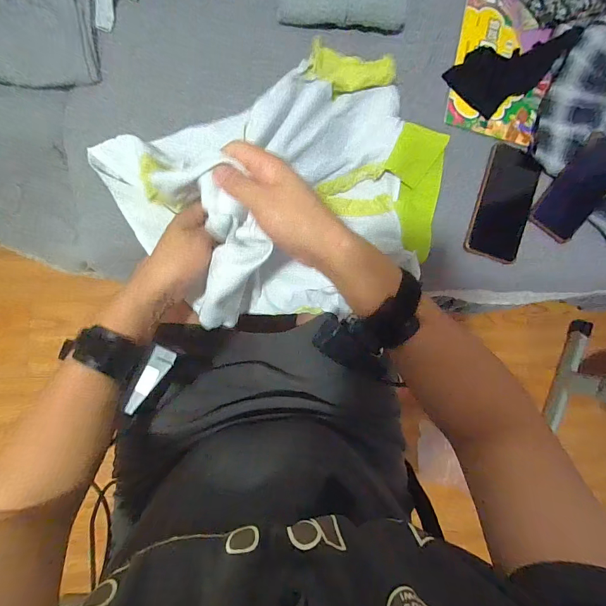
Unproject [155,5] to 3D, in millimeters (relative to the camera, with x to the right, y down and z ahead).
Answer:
(-200, -404, 479)

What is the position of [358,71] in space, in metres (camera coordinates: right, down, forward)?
(0.076, -0.318, 0.485)

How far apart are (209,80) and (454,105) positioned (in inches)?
14.09

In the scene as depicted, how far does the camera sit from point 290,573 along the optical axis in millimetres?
220

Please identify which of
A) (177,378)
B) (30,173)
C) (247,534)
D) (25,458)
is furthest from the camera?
(30,173)

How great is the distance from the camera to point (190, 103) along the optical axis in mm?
489

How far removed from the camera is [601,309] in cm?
91.4

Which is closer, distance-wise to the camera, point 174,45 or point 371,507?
point 371,507

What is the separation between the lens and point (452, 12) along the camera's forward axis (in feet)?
1.756

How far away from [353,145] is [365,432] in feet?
1.248

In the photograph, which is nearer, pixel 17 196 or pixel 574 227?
pixel 574 227

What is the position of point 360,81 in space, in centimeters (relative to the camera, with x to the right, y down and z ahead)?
(8.0, -30.5, 48.5)

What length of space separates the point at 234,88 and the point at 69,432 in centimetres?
46.6

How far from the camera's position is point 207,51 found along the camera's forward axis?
0.493 metres

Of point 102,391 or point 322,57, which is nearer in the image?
point 102,391

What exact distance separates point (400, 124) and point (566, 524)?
0.464m

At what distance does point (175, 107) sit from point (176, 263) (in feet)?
0.894

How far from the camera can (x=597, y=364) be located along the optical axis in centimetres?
127.2

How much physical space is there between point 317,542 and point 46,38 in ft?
2.102

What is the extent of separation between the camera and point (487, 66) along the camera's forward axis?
526 mm

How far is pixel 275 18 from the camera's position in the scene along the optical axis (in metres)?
0.489

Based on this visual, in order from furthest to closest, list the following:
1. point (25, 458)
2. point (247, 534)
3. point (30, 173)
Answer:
point (30, 173), point (25, 458), point (247, 534)

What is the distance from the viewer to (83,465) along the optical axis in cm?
30.4
